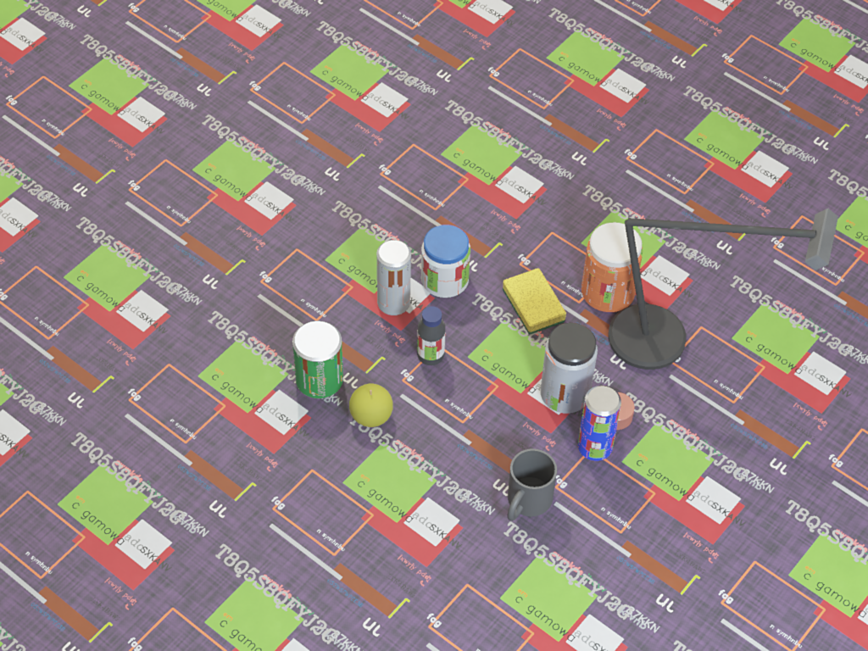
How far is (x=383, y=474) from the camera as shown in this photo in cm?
268.5

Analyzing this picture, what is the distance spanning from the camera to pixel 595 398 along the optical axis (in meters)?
2.611

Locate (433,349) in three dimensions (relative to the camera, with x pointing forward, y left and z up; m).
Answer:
(2.767, 0.001, -0.037)

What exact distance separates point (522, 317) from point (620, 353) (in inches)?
6.52

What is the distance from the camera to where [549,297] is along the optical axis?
2853mm

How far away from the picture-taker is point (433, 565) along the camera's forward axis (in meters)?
2.597

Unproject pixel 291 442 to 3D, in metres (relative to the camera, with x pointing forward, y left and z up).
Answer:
(2.714, 0.217, -0.178)

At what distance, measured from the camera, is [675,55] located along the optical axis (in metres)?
3.205

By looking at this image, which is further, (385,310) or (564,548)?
(385,310)

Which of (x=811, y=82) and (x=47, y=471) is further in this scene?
(x=811, y=82)

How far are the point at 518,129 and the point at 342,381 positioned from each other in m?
0.610

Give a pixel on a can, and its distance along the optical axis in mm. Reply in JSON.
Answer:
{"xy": [393, 277], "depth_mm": 2771}

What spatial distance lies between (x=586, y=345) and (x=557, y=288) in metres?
0.257

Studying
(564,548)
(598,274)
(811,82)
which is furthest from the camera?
(811,82)

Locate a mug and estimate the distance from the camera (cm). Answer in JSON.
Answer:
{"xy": [531, 483], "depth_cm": 267.6}

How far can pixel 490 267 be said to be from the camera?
114.85 inches

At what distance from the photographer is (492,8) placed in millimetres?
3266

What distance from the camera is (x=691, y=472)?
269.7 cm

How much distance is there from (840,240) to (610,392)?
59.2cm
